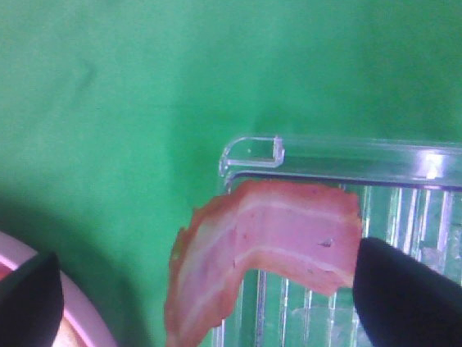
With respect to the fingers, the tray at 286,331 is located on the right.
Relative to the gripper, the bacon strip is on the right.
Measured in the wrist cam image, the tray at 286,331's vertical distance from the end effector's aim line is 8 cm down.
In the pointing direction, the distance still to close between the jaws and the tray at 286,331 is 6 cm.
